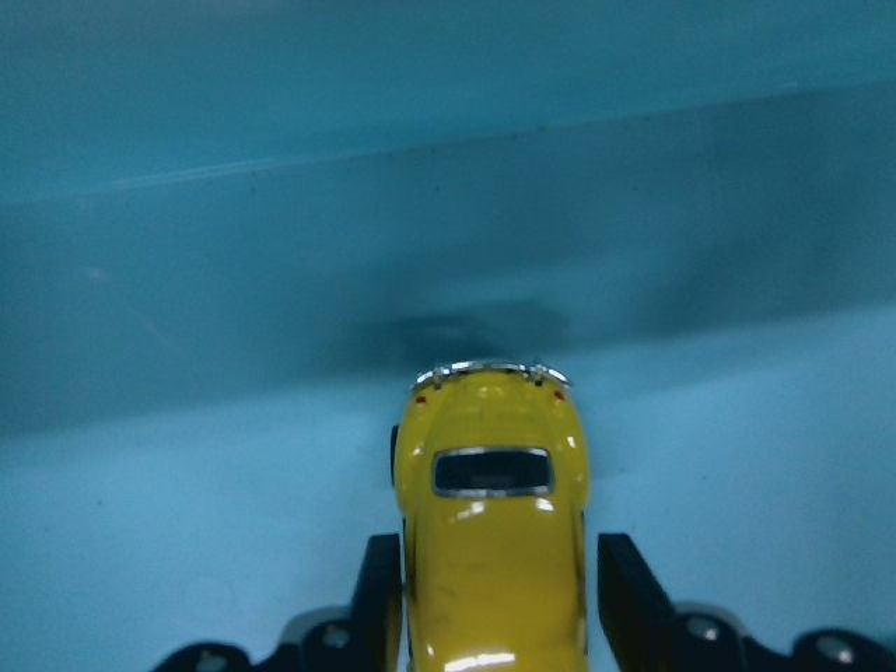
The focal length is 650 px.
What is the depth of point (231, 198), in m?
0.163
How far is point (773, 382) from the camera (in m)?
0.173
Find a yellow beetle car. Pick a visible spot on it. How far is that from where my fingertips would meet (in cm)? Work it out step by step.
Where the fingertips would meet: at (500, 575), depth ≈ 16.0 cm
Yellow beetle car: at (490, 454), depth ≈ 13.9 cm
Ahead = object depth - fingertip depth = 13.9 - 16.0 = -2.1 cm
Right of the fingertips ≈ -0.3 cm
Down from the fingertips ≈ -3.4 cm
Total distance = sqrt(ahead^2 + right^2 + down^2) = sqrt((-2.1)^2 + (-0.3)^2 + (-3.4)^2) = 4.0 cm
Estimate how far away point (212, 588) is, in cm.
17.4
